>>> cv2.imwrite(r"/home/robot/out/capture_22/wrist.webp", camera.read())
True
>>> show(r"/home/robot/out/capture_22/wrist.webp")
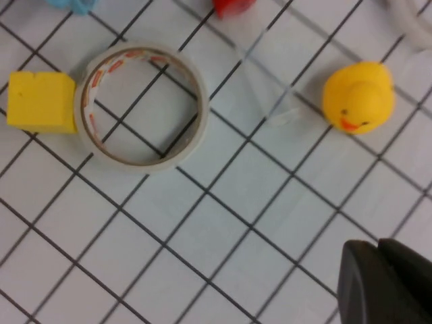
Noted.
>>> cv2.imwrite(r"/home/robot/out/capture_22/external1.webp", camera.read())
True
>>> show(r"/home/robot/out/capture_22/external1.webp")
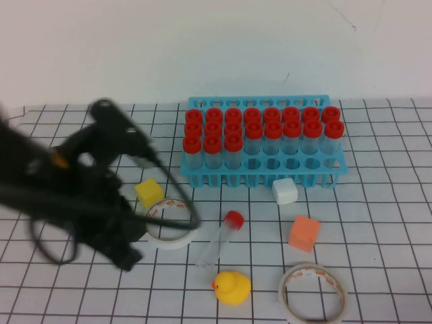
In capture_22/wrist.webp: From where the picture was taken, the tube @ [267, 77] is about 12 inches away.
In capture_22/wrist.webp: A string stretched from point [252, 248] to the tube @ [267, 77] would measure 5 inches.
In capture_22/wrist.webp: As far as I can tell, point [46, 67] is 12 inches from the camera.
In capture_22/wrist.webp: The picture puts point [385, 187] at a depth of 12 inches.
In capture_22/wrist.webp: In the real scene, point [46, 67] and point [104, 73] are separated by 2 inches, point to point.
